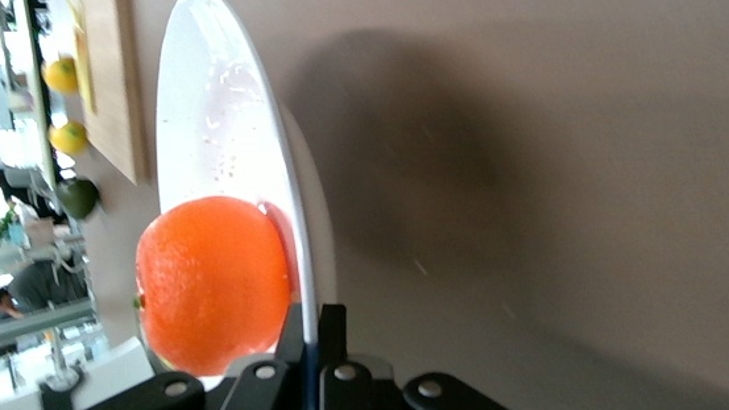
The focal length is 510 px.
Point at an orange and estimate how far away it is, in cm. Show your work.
Location: (211, 261)
Edge pixels: (139, 292), (287, 279)
Size in the image = sqrt((287 - 139)^2 + (292 - 279)^2) = 149 px
Physical size: about 5.8 cm
Distance = focal length * physical size / size in the image = 510 * 5.8 / 149 = 19.9 cm
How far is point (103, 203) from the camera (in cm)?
93.2
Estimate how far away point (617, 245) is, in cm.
14.9
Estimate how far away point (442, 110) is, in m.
0.200
